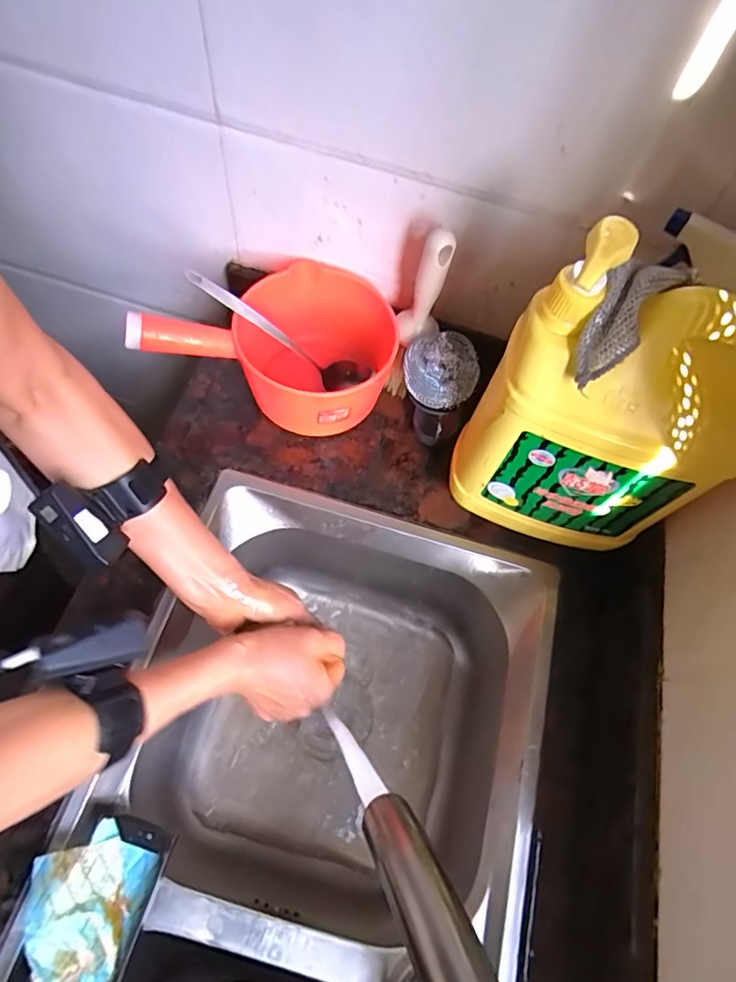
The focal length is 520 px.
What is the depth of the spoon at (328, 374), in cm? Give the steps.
Edges: (185, 274), (369, 378)
True size across the line of sight ~ 23.9 cm
Size in pixels = sqrt((369 - 185)**2 + (378 - 274)**2) = 211 px
Distance = focal length * true size / size in pixels = 520 * 23.9 / 211 = 58.9 cm
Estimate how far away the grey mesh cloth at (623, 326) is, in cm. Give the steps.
Edges: (685, 245), (571, 373)
True size across the line of sight ~ 11.5 cm
Size in pixels = sqrt((685 - 571)**2 + (373 - 245)**2) = 171 px
Distance = focal length * true size / size in pixels = 520 * 11.5 / 171 = 35.0 cm
